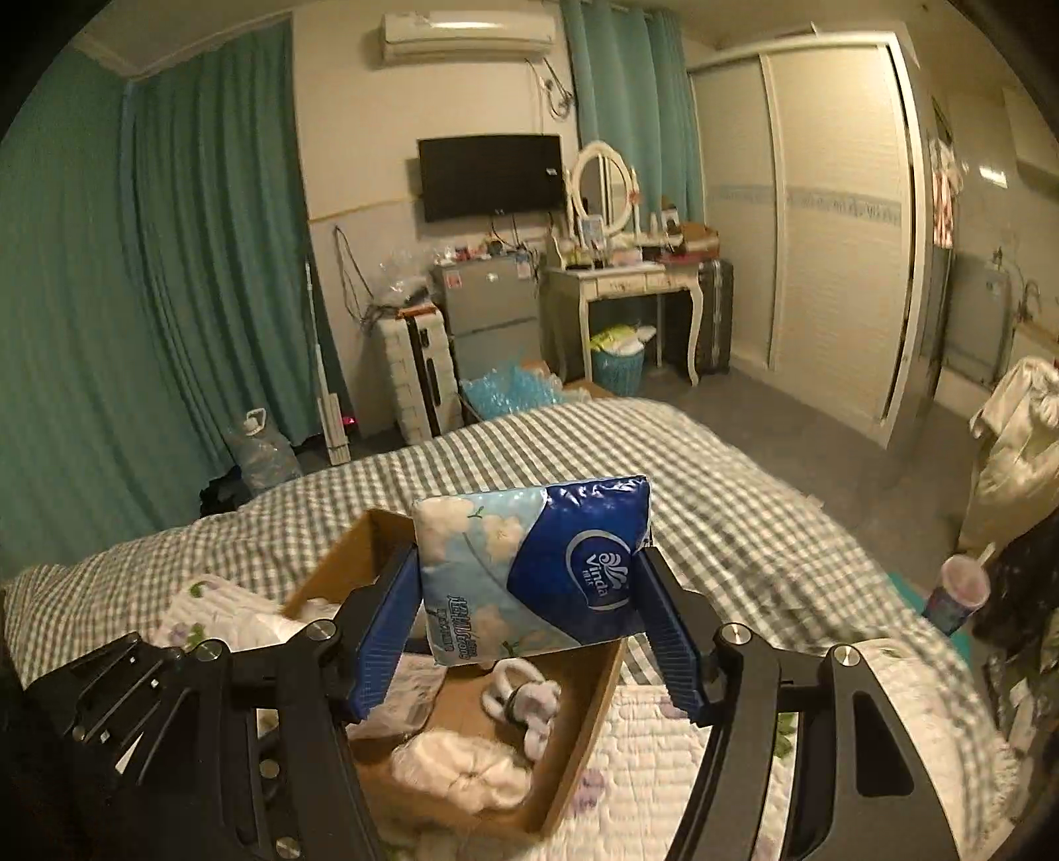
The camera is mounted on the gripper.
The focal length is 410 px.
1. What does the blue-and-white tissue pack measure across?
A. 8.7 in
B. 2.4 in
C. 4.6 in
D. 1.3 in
B
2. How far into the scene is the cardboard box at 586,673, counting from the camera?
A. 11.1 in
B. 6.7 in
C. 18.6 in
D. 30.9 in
A
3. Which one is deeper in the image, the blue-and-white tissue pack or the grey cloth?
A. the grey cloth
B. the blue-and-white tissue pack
A
